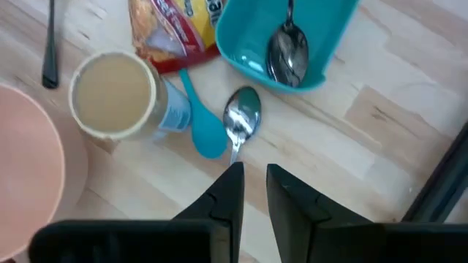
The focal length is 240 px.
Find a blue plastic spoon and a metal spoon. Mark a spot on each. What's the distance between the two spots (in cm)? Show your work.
Blue plastic spoon: pixel (208, 131), depth ≈ 25.5 cm
Metal spoon: pixel (243, 109), depth ≈ 25.5 cm
Gap in the image plane ≈ 4.3 cm
Depth gap = 25.5 − 25.5 = 0.0 cm
Distance = √(gap in the image plane² + depth gap²) = √(4.3² + 0.0²) = 4.3 cm
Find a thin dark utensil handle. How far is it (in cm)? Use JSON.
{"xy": [49, 66], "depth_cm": 26.8}
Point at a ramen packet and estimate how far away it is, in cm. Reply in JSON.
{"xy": [172, 23], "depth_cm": 22.6}
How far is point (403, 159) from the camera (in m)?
0.250
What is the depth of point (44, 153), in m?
0.258
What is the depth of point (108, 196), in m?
0.260
